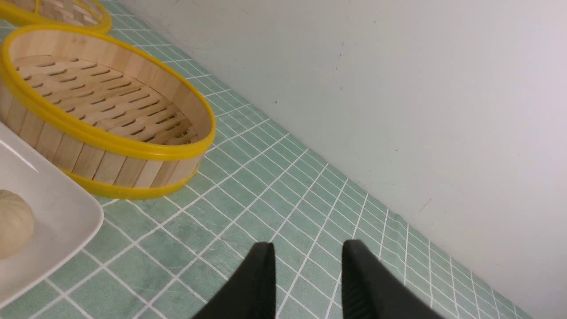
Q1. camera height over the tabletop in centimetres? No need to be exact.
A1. 28

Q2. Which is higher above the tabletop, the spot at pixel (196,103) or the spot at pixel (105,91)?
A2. spot at pixel (196,103)

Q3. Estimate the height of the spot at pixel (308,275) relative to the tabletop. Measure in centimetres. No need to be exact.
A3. 0

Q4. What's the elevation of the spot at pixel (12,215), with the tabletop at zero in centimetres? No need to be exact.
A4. 4

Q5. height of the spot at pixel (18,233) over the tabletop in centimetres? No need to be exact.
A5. 3

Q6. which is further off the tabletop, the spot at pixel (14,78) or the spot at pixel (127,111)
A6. spot at pixel (14,78)

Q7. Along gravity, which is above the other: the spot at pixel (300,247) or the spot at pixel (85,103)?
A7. spot at pixel (85,103)

